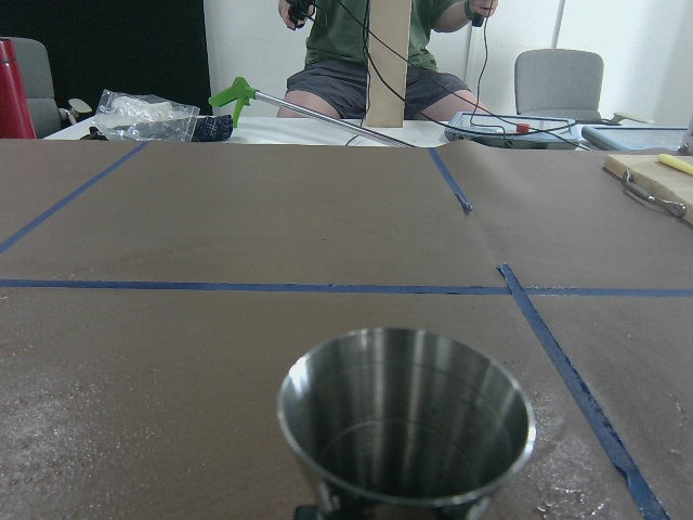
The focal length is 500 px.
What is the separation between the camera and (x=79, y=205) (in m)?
0.498

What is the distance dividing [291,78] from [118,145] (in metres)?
0.971

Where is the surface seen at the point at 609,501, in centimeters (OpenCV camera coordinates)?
(11.1, 10.1, 21.2)

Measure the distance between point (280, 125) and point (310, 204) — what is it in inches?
32.94

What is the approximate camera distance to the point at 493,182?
58.7 centimetres

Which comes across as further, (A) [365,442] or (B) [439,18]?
(B) [439,18]

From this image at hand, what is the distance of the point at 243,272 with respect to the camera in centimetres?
38.3

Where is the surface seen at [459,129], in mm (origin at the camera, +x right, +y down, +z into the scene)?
(258, -307, 1157)

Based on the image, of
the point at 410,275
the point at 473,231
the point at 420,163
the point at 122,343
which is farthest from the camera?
the point at 420,163

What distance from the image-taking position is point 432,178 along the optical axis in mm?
599

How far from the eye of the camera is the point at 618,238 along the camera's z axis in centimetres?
45.3

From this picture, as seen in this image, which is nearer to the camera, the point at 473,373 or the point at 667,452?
the point at 473,373

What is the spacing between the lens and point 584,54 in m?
2.186

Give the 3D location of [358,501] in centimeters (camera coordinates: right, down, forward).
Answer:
(0.2, 5.0, 10.5)

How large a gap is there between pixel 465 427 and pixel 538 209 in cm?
41.4

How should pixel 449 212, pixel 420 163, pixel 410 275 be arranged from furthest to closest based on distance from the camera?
1. pixel 420 163
2. pixel 449 212
3. pixel 410 275

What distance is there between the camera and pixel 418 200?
527 mm

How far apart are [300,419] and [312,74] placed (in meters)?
1.544

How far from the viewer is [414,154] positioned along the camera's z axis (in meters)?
0.689

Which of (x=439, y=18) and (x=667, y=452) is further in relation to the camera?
(x=439, y=18)

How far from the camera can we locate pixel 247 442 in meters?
0.236

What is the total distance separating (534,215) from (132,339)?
15.06 inches
